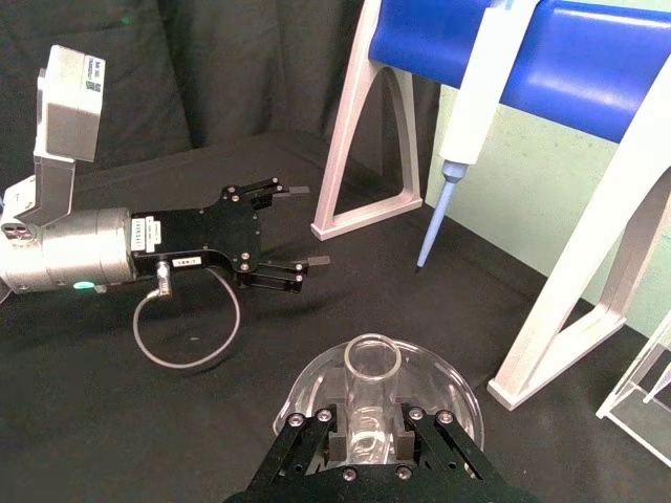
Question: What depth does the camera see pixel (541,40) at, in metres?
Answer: About 0.273 m from the camera.

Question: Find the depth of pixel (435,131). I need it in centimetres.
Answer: Depth: 84.0 cm.

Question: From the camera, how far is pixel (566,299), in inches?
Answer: It's roughly 10.9 in from the lens.

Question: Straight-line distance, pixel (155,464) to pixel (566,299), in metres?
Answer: roughly 0.309 m

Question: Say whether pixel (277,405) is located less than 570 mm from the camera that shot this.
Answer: Yes.

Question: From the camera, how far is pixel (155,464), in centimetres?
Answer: Pixel (155,464) sits about 29.2 cm away.

